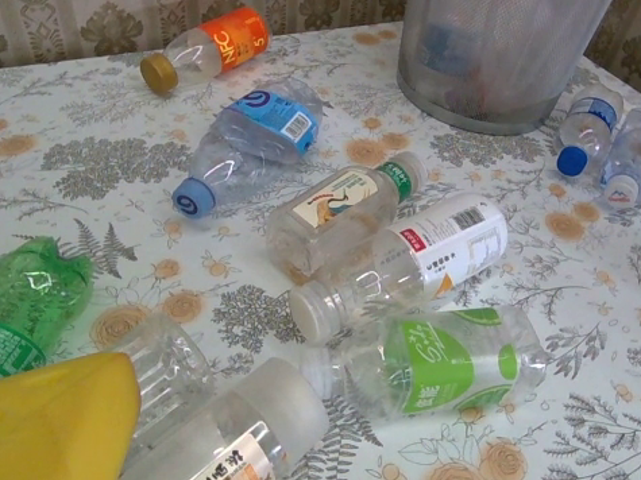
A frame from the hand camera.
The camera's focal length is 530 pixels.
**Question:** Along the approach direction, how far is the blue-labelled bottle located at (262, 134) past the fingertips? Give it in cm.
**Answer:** 39.6cm

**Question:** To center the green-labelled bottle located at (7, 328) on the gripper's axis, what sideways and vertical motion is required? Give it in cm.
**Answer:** Left 21.9cm / down 13.3cm

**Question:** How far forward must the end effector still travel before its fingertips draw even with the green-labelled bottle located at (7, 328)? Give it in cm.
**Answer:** 16.0cm

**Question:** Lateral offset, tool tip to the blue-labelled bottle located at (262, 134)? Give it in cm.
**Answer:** Left 12.2cm

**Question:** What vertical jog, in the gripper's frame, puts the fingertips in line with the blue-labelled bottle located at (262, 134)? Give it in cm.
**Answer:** Down 10.4cm

